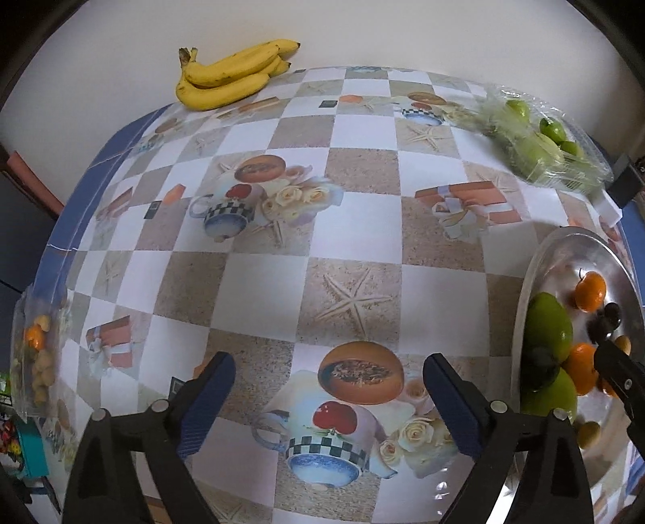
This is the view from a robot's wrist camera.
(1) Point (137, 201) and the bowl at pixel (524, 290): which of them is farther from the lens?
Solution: point (137, 201)
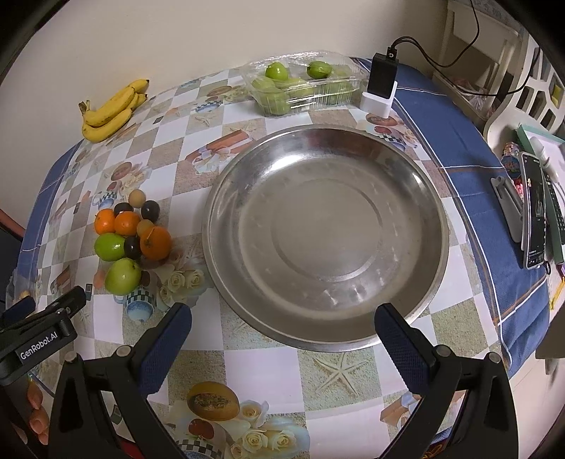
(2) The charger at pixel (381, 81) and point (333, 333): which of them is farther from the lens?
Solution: the charger at pixel (381, 81)
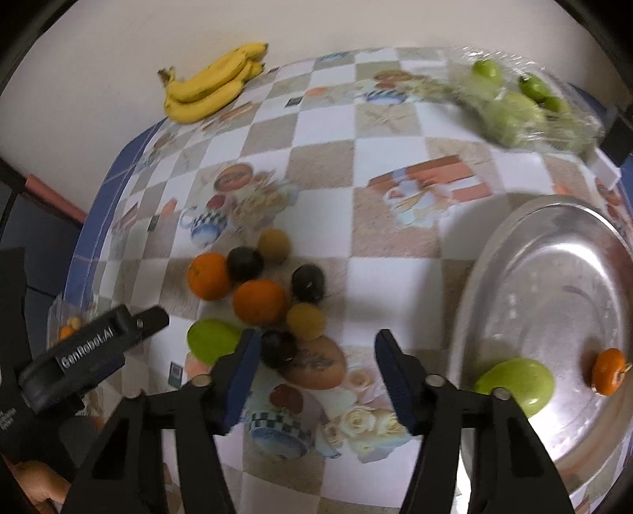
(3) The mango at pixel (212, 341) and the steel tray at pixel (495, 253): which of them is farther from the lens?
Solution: the mango
